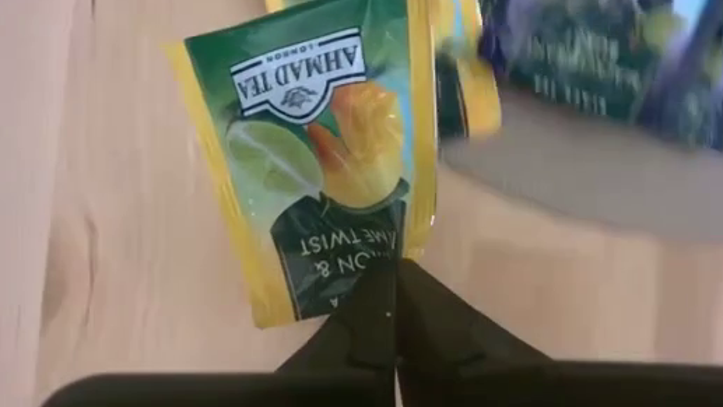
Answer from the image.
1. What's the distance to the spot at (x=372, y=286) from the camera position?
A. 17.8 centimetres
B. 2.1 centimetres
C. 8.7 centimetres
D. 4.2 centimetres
C
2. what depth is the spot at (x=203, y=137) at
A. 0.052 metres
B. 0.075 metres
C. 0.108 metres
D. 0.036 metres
C
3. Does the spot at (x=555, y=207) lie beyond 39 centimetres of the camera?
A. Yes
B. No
B
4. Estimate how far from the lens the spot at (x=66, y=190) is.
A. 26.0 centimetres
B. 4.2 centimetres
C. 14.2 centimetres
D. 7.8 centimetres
C
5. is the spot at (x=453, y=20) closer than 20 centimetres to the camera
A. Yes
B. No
A
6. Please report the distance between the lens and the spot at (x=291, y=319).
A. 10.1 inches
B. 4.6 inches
B
